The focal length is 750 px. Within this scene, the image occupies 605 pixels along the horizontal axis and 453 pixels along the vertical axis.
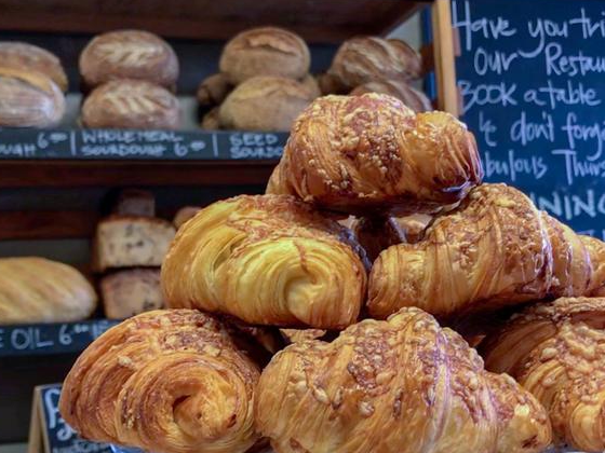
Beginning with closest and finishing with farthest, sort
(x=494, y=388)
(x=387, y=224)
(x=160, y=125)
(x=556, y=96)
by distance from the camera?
(x=494, y=388)
(x=387, y=224)
(x=160, y=125)
(x=556, y=96)

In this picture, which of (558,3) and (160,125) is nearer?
(160,125)

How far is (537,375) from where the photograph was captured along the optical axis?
0.65 m

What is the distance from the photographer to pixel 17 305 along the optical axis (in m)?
1.52

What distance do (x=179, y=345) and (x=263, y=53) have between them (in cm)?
116

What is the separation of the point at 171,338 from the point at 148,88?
1037 mm

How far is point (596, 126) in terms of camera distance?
7.56 ft

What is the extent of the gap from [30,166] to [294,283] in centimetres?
128

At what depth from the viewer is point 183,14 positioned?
1.87 m

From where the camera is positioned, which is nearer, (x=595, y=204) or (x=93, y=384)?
(x=93, y=384)

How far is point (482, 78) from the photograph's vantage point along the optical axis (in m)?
2.19

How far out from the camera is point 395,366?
565 mm

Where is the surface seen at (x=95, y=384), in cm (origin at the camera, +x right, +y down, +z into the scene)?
(-18, 13, 65)

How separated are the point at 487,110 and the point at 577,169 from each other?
0.35 meters

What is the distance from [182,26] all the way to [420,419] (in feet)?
5.17

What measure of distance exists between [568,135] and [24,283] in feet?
5.29

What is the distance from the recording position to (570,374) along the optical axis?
2.10 ft

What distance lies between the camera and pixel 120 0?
5.67 feet

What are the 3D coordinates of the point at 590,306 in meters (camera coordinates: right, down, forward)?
(0.26, 0.07, 0.69)

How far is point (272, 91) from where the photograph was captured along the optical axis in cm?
164

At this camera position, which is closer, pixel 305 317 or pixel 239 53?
pixel 305 317

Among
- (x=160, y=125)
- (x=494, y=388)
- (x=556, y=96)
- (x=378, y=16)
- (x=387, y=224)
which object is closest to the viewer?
(x=494, y=388)

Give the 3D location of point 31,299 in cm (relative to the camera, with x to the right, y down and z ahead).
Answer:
(-55, 15, 154)
